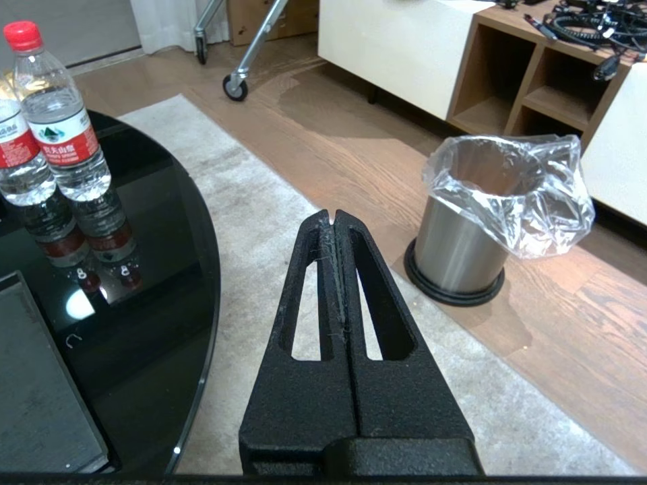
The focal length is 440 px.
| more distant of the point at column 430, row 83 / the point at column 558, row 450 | the point at column 430, row 83 |
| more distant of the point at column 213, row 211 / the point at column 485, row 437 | the point at column 213, row 211 |
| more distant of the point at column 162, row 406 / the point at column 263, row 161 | the point at column 263, row 161 |
